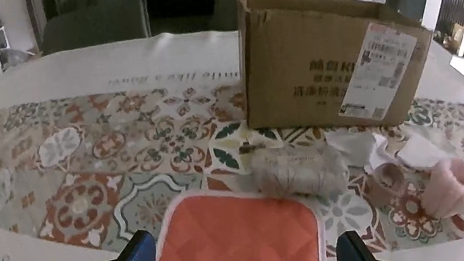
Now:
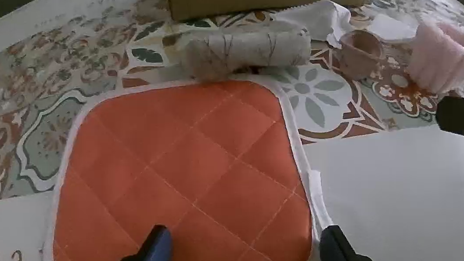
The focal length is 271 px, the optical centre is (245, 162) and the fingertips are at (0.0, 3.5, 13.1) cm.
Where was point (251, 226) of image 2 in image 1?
out of view
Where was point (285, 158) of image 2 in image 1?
out of view
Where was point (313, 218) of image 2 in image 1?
out of view
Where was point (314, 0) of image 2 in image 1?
[361, 124]
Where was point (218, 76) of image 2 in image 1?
[279, 196]
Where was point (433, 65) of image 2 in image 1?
[438, 201]
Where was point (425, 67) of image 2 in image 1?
[432, 200]
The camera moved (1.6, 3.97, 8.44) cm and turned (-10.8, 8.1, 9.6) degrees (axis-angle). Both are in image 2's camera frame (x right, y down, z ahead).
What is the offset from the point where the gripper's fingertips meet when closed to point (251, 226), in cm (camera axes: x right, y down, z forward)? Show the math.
Match in image 1: out of view, so can't triangulate
Depth by eye ≈ 12.5 cm
Right of the camera = (x − centre x) × depth ÷ focal length = (251 − 245) × 12.5 ÷ 271 = 0.3 cm
Down from the camera = (y − centre y) × depth ÷ focal length = (226 − 162) × 12.5 ÷ 271 = 3.0 cm
From the fingertips = (right, down, depth) − fingertips = (0.3, 3.0, 12.5) − (0.0, 3.5, 13.1) = (0.3, -0.5, -0.6) cm
If I closed now, would that point be between the fingertips? yes
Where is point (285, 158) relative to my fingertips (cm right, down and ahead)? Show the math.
Match in image 1: out of view, so can't triangulate
Depth by eye ≈ 14.6 cm
Right of the camera = (x − centre x) × depth ÷ focal length = (285 − 245) × 14.6 ÷ 271 = 2.2 cm
Down from the camera = (y − centre y) × depth ÷ focal length = (158 − 162) × 14.6 ÷ 271 = -0.2 cm
From the fingertips = (right, down, depth) − fingertips = (2.2, -0.2, 14.6) − (0.0, 3.5, 13.1) = (2.2, -3.7, 1.5) cm
If I closed now, would that point be between the fingertips? no
